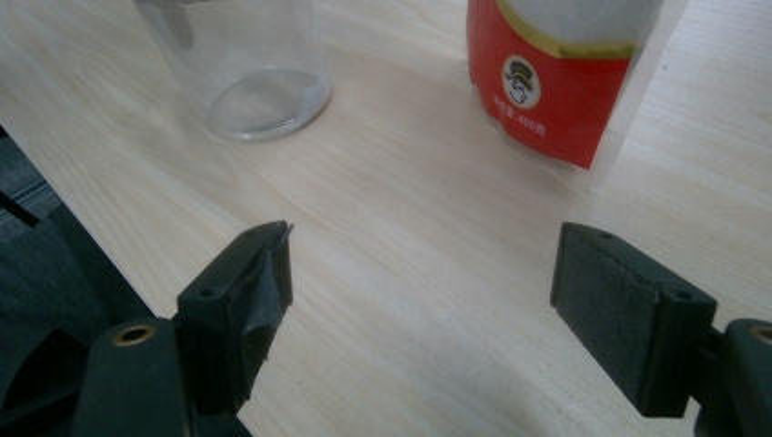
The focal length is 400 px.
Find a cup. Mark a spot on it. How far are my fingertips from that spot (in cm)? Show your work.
Where the fingertips would meet: pixel (416, 241), depth ≈ 11.2 cm
Cup: pixel (253, 62), depth ≈ 18.6 cm
Ahead = object depth - fingertip depth = 18.6 - 11.2 = 7.4 cm
Right of the fingertips ≈ -7.1 cm
Down from the fingertips ≈ -8.0 cm
Straight-line distance = sqrt(ahead^2 + right^2 + down^2) = sqrt(7.4^2 + (-7.1)^2 + (-8.0)^2) = 13.0 cm
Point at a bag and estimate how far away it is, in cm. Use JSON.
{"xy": [556, 82], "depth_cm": 14.9}
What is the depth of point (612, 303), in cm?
7.6
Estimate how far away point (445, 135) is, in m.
0.208
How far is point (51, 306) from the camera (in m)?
0.261
